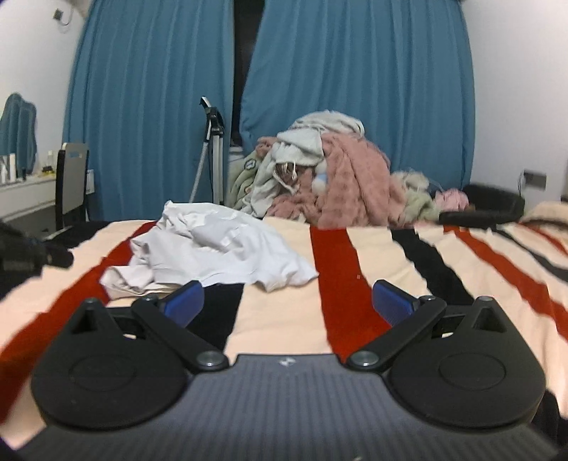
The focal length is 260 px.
- the point at [266, 339] camera range (m): 0.26
- camera-to-point at [130, 68] distance (m): 1.35
- additional distance the point at [178, 26] beyond the point at [259, 243] (m): 0.88
- the point at [477, 308] z-depth (m): 0.07
- distance from the point at [433, 97] to the point at [266, 339] (m): 1.93
- direct distance the point at [178, 26]–the point at [259, 243] (m): 1.76
